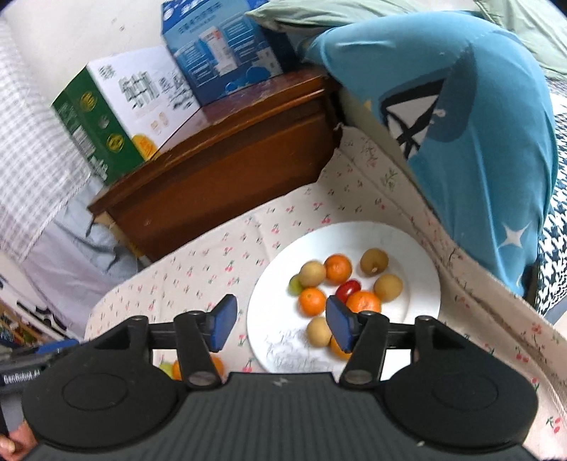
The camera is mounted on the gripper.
Question: Which of the spot at pixel [146, 294] and the blue cushion at [460, 106] is at the front, depth-wise?
Answer: The blue cushion at [460, 106]

Question: what is distance between the spot at pixel [177, 128] and the blue cushion at [460, 106]
Measure in cm.
Answer: 50.0 cm

Question: The spot at pixel [192, 283] and the spot at pixel [177, 128]: which of them is farther from the lens?
Answer: The spot at pixel [177, 128]

Question: What's the range from the camera to the spot at pixel [343, 192]? Measure in cm.
Answer: 37.2 cm

Question: Measure the spot at pixel [236, 351] to the spot at pixel [83, 327], straight line. Measure in cm.
Answer: 65.5 cm

Question: i need the depth for the spot at pixel [259, 28]
Measure in cm.
Answer: 39.6 cm

